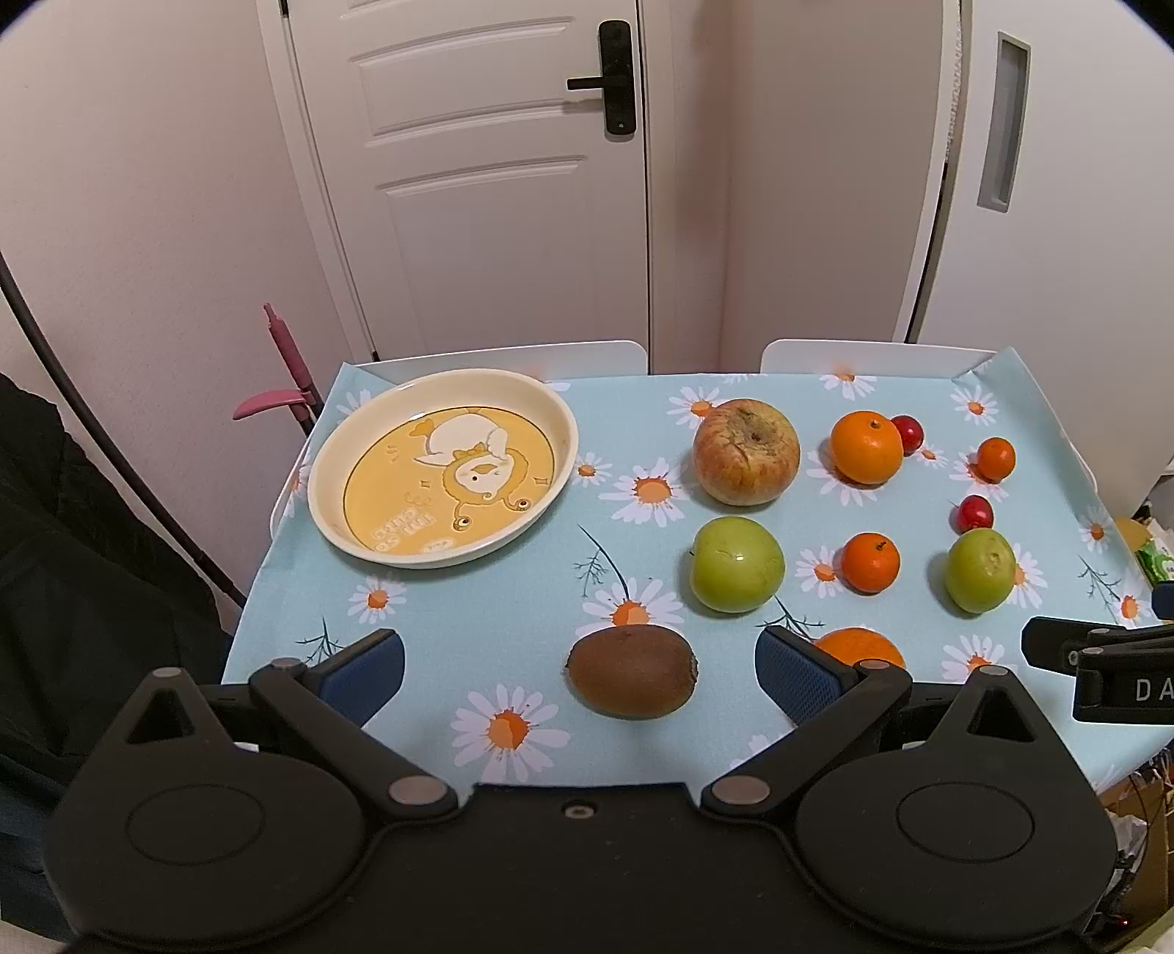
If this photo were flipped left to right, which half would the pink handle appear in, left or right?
Right
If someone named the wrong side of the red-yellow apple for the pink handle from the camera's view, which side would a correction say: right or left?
Left
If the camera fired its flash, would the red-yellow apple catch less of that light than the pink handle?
No
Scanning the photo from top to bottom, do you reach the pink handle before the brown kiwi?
Yes
